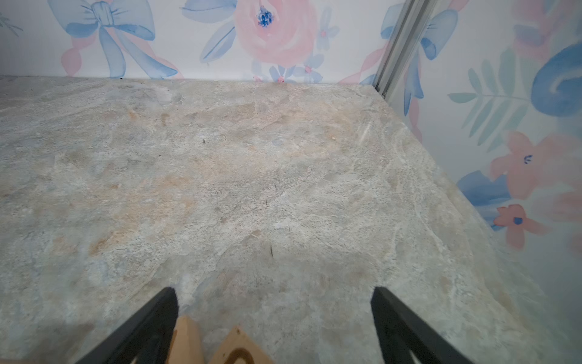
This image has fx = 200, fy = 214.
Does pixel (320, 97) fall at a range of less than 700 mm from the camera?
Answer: Yes
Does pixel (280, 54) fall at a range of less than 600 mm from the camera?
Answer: Yes
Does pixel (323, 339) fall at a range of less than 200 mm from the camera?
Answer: Yes
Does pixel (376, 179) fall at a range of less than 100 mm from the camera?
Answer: No
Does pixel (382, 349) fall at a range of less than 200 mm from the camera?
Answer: Yes
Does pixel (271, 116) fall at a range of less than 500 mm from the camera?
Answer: Yes
